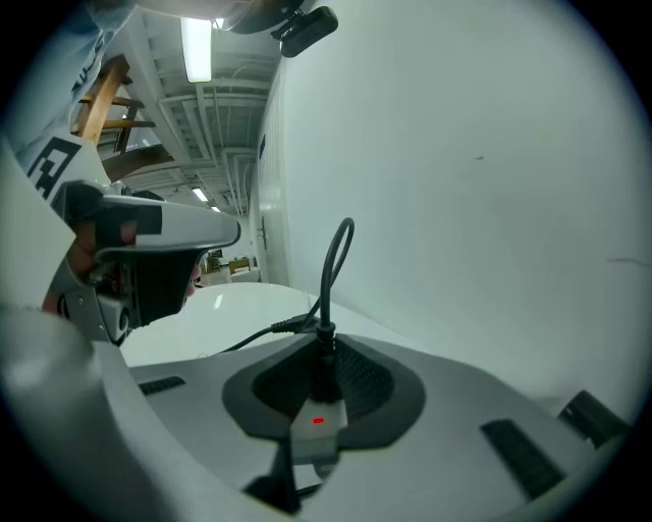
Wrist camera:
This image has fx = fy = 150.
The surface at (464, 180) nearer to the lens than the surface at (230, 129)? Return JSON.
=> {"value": true}
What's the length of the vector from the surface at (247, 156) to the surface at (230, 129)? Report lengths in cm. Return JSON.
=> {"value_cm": 42.7}
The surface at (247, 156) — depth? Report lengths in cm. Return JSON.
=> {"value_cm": 152.4}
